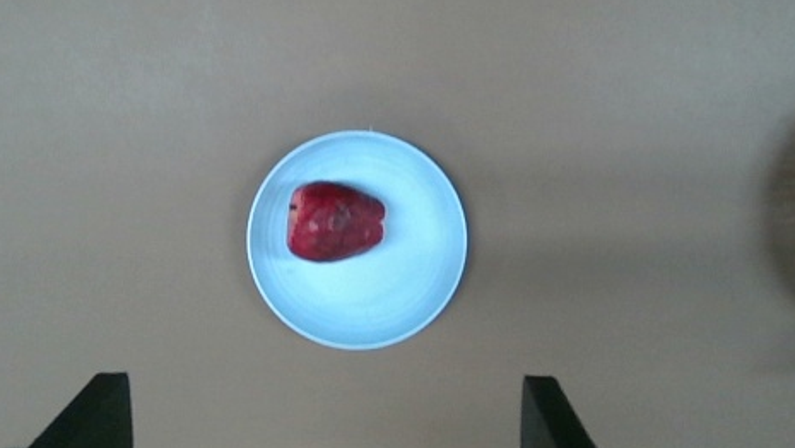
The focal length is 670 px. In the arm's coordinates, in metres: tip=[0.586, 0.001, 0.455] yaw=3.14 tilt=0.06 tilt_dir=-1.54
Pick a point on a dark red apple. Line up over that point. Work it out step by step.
Dark red apple: at (334, 221)
Where the gripper would land: (357, 222)
Offset right in the picture ≈ -0.020 m
Offset up in the picture ≈ 0.002 m
Picture right, in the arm's axes = (cos(yaw), sin(yaw)) = (cos(3.14), sin(3.14)) = (-1.000, 0.002)
Picture up, in the arm's axes = (-sin(yaw), cos(yaw)) = (-0.002, -1.000)
Move = offset right × picture right + offset up × picture up = -0.020 × (-1.000, 0.002) + 0.002 × (-0.002, -1.000) = (0.020, -0.002) m
New position = tip + move = (0.586, 0.001) + (0.020, -0.002) = (0.606, -0.001) m
Distance to move = √(0.020² + (-0.002)²) = 0.02010 m
Lined up before moving (within 0.02 m)? 0.02010 ≥ 0.02, so no
